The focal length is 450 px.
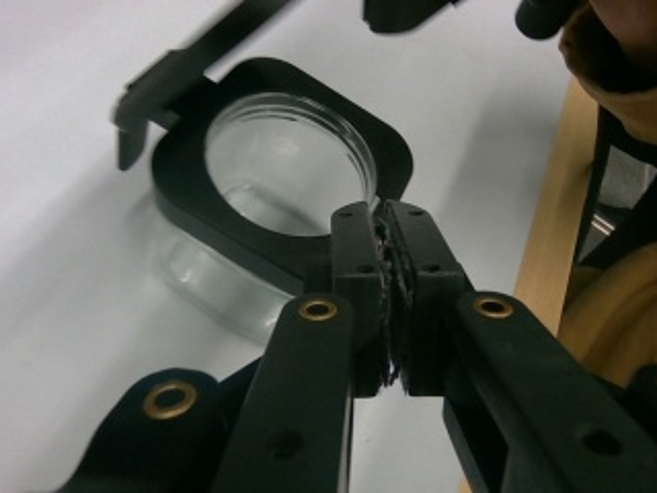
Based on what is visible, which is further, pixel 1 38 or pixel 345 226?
pixel 1 38

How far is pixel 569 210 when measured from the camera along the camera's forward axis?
0.986 feet

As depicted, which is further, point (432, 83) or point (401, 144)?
point (432, 83)

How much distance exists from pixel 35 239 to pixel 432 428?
0.192m

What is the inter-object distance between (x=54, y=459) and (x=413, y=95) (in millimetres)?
277

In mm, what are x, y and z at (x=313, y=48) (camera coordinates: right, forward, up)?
(-10, 295, 131)

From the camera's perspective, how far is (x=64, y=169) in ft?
0.683

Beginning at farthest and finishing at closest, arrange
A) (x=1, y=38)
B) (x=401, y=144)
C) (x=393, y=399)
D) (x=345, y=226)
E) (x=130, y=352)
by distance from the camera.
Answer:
(x=1, y=38) > (x=393, y=399) > (x=130, y=352) > (x=401, y=144) > (x=345, y=226)

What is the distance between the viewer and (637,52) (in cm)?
20.5

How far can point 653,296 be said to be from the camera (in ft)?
0.941

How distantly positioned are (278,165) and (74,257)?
10.7 cm

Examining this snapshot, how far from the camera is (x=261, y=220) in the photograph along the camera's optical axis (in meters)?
0.225

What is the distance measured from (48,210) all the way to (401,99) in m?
0.215

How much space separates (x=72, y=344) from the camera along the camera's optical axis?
7.02 inches

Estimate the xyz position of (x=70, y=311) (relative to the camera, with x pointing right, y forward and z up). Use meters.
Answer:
(-0.104, 0.183, -0.026)

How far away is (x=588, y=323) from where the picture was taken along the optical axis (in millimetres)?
286

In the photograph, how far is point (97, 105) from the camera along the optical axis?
22.8 centimetres

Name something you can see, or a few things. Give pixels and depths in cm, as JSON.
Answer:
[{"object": "black square collar", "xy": [208, 220], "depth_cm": 12.8}]
